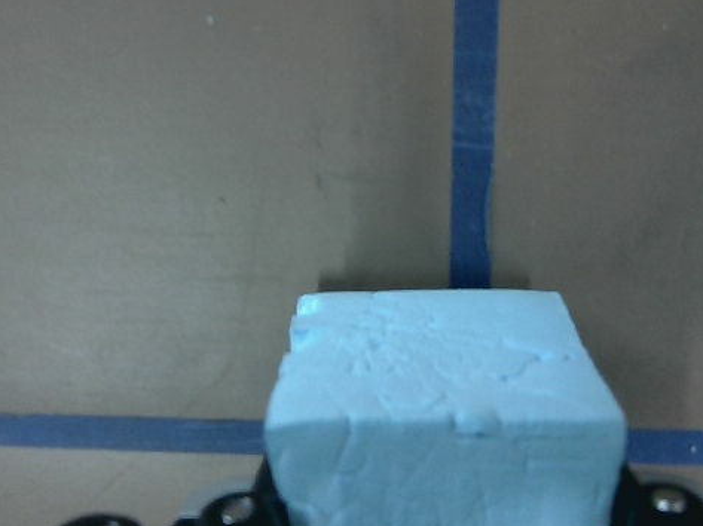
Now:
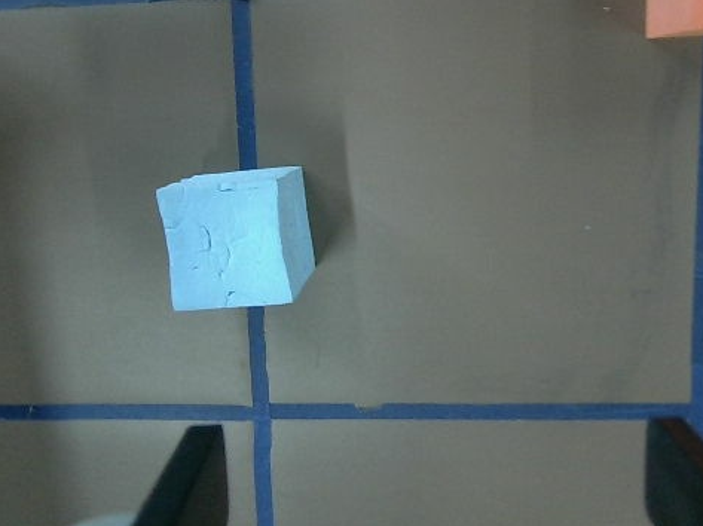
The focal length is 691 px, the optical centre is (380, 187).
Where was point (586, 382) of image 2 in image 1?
[230, 374]
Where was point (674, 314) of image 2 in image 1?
[410, 229]
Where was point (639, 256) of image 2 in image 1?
[331, 94]
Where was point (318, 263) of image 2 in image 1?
out of view
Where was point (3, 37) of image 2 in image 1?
out of view
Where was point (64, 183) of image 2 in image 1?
out of view
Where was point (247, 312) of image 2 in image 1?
out of view
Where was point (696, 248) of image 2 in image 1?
[456, 78]
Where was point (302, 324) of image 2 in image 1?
out of view
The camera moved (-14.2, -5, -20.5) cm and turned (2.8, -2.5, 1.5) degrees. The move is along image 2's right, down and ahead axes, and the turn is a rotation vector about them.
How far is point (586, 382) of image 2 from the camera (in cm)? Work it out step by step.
Same point in image 1: (230, 374)
Lens distortion: small
Without the rotation = (230, 374) rotated by (-2.8, 2.5, -1.5) degrees = (265, 413)
Shift in x = 265 - 586 = -321 px
Pixels from centre = 265 - 380 = -115 px
Depth = (focal length · move right - pixels from centre · move ahead) / shift = (691 · (-14.2) - (-115) · (-20.5)) / (-321) = (-9812.2 - 2357.5) / (-321) = -12169.7 / (-321) = 37.9 cm
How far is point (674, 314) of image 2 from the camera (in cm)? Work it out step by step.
Same point in image 1: (410, 229)
Lens distortion: small
Without the rotation = (410, 229) rotated by (-2.8, 2.5, -1.5) degrees = (442, 262)
Shift in x = 442 - 674 = -232 px
Pixels from centre = 442 - 380 = 62 px
Depth = (focal length · move right - pixels from centre · move ahead) / shift = (691 · (-14.2) - 62 · (-20.5)) / (-232) = (-9812.2 - (-1271)) / (-232) = -8541.2 / (-232) = 36.8 cm
